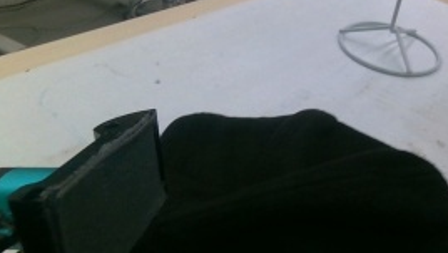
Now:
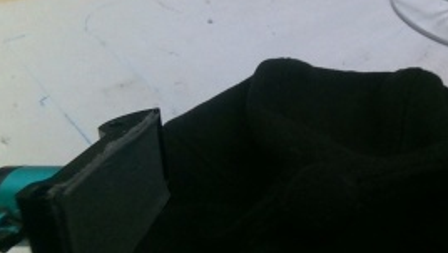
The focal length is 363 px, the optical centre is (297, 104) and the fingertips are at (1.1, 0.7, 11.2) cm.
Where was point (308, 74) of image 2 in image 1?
[217, 125]
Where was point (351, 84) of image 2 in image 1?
[255, 129]
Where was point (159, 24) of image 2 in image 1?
[109, 90]
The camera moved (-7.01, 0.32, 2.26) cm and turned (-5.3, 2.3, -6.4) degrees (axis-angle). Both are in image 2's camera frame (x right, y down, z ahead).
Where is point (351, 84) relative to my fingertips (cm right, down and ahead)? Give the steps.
Match in image 1: (255, 129)
Lens distortion: small
Without the rotation = (255, 129) rotated by (5.3, -2.3, 6.4) degrees = (240, 90)
Shift in x = 240 − 351 = -111 px
Pixels from centre = 240 − 297 = -57 px
Depth = (focal length × move right − pixels from centre × move ahead) / shift = (363 × (-7.01) − (-57) × 2.26) / (-111) = (-2544.63 − (-128.82)) / (-111) = -2415.81 / (-111) = 21.8 cm
Right of the camera = (x − centre x) × depth / focal length = (351 − 297) × 21.8 / 363 = 3.2 cm
Down from the camera = (y − centre y) × depth / focal length = (84 − 104) × 21.8 / 363 = -1.2 cm
From the fingertips = (right, down, depth) − fingertips = (3.2, -1.2, 21.8) − (1.1, 0.7, 11.2) = (2.1, -1.9, 10.6) cm
Between the fingers? no
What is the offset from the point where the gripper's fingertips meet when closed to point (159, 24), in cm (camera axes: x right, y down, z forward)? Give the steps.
Match in image 1: (109, 90)
Lens distortion: small
Without the rotation = (109, 90) rotated by (5.3, -2.3, 6.4) degrees = (93, 33)
Shift in x = 93 − 159 = -66 px
Pixels from centre = 93 − 297 = -204 px
Depth = (focal length × move right − pixels from centre × move ahead) / shift = (363 × (-7.01) − (-204) × 2.26) / (-66) = (-2544.63 − (-461.04)) / (-66) = -2083.59 / (-66) = 31.6 cm
Right of the camera = (x − centre x) × depth / focal length = (159 − 297) × 31.6 / 363 = -12.0 cm
Down from the camera = (y − centre y) × depth / focal length = (24 − 104) × 31.6 / 363 = -7.0 cm
From the fingertips = (right, down, depth) − fingertips = (-12.0, -7.0, 31.6) − (1.1, 0.7, 11.2) = (-13.1, -7.7, 20.4) cm
Between the fingers? no
